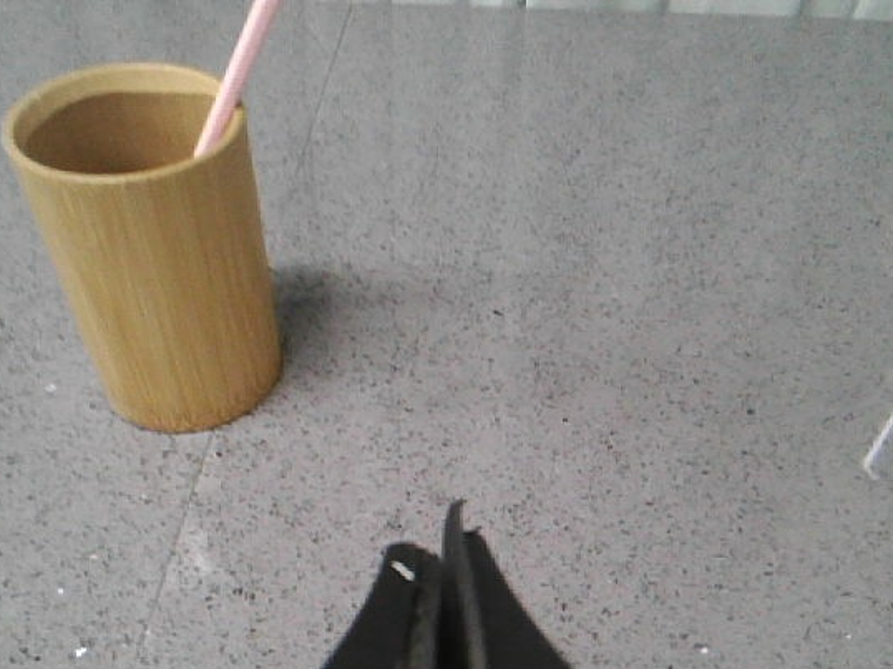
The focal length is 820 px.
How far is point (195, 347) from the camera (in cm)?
32.7
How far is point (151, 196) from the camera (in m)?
0.274
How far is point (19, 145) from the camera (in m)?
0.288
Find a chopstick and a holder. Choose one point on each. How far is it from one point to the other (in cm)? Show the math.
Chopstick: at (238, 75), depth ≈ 29.0 cm
Holder: at (155, 249), depth ≈ 28.8 cm
Difference in the image plane ≈ 6.8 cm
Depth difference = 29.0 - 28.8 = 0.2 cm
Total distance = √(difference in the image plane² + depth difference²) = √(6.8² + 0.2²) = 6.8 cm
